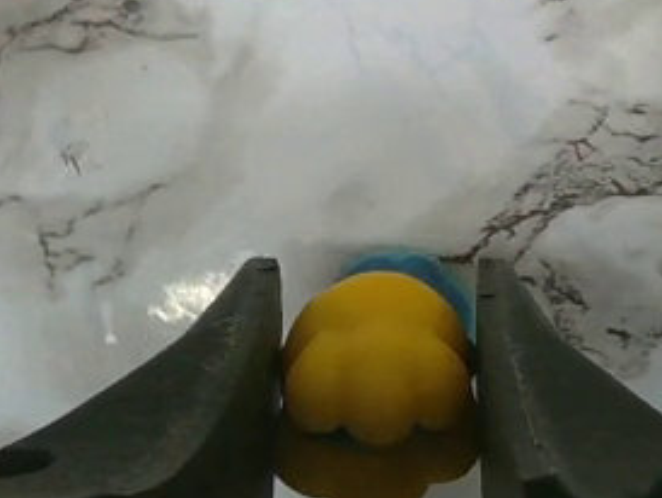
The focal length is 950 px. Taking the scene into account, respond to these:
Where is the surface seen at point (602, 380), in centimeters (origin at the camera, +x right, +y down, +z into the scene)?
(2.8, 1.3, 9.6)

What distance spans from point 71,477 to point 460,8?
107 mm

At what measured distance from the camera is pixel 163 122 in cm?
17.2

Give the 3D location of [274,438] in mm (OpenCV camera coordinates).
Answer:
(-7, 25, 132)

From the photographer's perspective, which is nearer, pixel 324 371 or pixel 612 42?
pixel 324 371

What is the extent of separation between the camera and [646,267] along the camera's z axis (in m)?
0.159

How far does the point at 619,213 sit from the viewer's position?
158 mm

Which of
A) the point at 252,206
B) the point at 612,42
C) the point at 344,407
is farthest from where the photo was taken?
the point at 252,206

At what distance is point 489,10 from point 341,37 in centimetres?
2.6

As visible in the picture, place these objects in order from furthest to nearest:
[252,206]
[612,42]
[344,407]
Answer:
[252,206]
[612,42]
[344,407]

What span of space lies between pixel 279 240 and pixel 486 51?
5.0 cm

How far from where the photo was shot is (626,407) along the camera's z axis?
8.8cm

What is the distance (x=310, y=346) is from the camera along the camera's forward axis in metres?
0.126

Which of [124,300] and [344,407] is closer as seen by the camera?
[344,407]

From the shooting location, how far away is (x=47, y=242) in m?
0.182

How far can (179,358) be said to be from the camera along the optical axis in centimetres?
10.8

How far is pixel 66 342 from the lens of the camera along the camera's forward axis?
186 millimetres

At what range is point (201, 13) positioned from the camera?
16.5 cm

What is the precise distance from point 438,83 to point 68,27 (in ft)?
0.220

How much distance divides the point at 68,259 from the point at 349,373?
0.080 metres

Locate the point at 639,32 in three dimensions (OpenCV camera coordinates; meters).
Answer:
(0.051, -0.036, 0.150)
